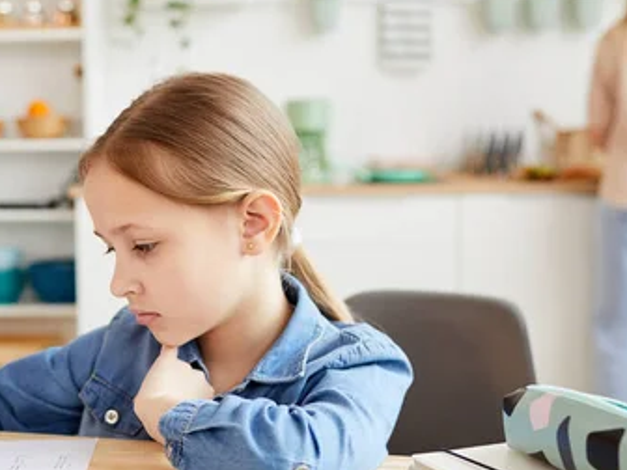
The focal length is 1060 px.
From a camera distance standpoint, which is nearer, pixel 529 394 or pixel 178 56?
pixel 529 394

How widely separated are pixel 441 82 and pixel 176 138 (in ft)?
9.84

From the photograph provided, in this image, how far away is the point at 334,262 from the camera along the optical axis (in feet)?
11.3

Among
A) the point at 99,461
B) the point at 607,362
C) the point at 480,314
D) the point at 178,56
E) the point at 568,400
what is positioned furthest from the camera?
the point at 178,56

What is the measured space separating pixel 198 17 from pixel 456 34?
0.97 m

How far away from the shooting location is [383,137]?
13.2 feet

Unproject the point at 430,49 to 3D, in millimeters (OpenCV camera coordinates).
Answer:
(436, -694, 3980)

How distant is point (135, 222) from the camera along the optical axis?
3.58ft

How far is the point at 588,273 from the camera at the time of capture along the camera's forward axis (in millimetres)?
3469

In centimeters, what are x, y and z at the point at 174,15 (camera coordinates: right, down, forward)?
(-52, -82, 396)

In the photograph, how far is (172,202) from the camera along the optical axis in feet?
3.61

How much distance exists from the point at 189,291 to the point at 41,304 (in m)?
2.84

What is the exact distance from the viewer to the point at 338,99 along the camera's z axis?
4026 millimetres

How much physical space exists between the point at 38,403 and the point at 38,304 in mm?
2622

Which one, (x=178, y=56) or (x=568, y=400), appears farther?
(x=178, y=56)

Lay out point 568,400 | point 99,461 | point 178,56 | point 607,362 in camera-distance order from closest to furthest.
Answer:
point 568,400 < point 99,461 < point 607,362 < point 178,56

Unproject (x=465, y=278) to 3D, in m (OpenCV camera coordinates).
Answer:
(0.49, 0.14, 3.46)

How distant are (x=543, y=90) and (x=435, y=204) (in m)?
0.86

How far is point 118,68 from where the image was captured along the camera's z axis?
13.1 ft

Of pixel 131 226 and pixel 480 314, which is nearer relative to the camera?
pixel 131 226

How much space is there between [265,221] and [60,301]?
2827 mm

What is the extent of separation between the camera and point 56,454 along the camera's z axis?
1.07 metres

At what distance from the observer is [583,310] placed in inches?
137
